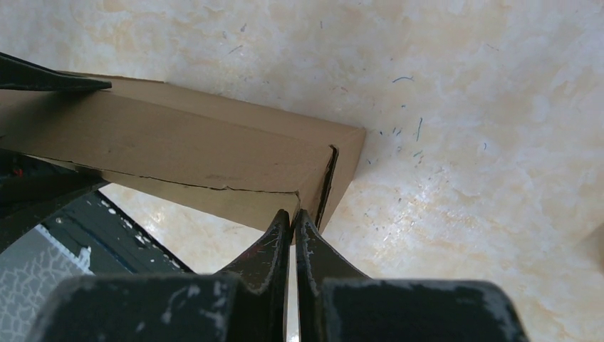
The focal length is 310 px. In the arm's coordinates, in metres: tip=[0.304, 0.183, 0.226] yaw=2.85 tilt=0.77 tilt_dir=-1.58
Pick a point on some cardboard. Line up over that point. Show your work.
Cardboard: at (242, 159)
Going straight down, the gripper lands at: (344, 167)
Error right in the image: about -0.026 m
Error up in the image: about 0.025 m
Image right, in the arm's axes = (cos(yaw), sin(yaw)) = (cos(2.85), sin(2.85)) = (-0.958, 0.287)
Image up, in the arm's axes = (-sin(yaw), cos(yaw)) = (-0.287, -0.958)
Move = error right * image right + error up * image up = -0.026 * (-0.958, 0.287) + 0.025 * (-0.287, -0.958) = (0.018, -0.031) m
Target = tip + move = (0.304, 0.183) + (0.018, -0.031) = (0.322, 0.152) m
Length of the move = sqrt(0.018^2 + (-0.031)^2) = 0.036 m
Lined up to begin with (within 0.02 m)? 0.036 >= 0.02, so no
